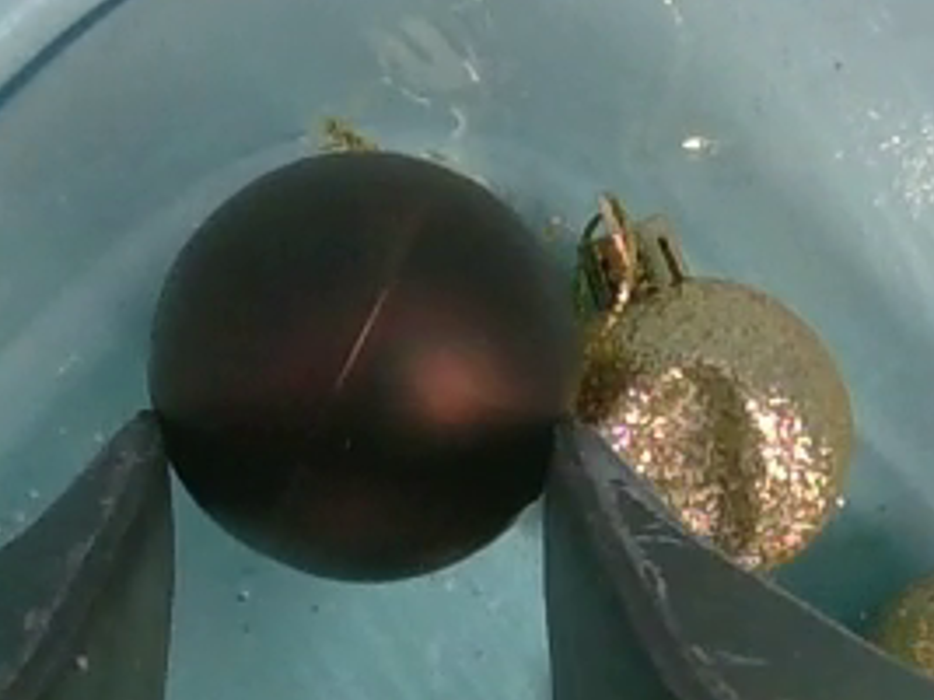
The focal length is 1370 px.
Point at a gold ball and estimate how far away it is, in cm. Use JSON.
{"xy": [711, 390], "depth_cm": 16.1}
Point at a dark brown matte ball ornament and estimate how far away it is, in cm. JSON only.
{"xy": [362, 351], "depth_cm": 12.9}
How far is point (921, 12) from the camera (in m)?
0.116
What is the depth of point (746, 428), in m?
0.161
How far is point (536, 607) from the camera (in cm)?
18.4
